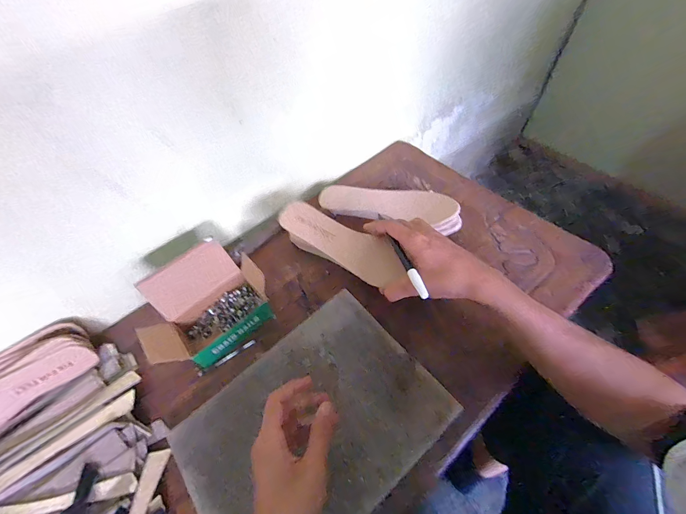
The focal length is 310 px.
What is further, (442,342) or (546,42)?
(546,42)

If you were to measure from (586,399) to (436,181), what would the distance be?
16.90 inches

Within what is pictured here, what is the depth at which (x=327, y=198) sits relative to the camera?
0.561 metres

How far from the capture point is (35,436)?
0.394 metres

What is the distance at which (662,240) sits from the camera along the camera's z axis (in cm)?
96.0

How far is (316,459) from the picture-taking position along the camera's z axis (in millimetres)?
286

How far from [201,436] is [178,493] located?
64mm

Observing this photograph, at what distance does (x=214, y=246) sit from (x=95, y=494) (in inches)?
12.31

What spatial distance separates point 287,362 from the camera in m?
0.421

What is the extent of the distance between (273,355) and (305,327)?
0.059 meters

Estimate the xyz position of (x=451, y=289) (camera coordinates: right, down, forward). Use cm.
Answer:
(11.8, 3.6, 33.4)

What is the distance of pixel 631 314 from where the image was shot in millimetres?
775

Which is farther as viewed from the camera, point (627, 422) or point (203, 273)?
point (203, 273)

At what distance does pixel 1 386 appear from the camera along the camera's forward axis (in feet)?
1.311

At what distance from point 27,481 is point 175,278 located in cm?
27.4

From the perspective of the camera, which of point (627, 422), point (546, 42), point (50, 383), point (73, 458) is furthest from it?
point (546, 42)

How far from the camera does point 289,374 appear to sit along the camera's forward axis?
412mm

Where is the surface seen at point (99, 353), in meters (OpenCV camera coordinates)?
(-0.356, 0.141, 0.448)

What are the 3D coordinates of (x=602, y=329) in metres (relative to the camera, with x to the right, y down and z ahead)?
(0.712, 0.199, 0.842)

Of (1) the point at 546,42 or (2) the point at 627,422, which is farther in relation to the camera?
(1) the point at 546,42

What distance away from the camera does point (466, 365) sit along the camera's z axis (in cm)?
43.1

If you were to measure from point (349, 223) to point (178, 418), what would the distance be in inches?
15.39

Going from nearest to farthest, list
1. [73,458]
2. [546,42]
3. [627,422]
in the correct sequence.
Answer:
[627,422] < [73,458] < [546,42]
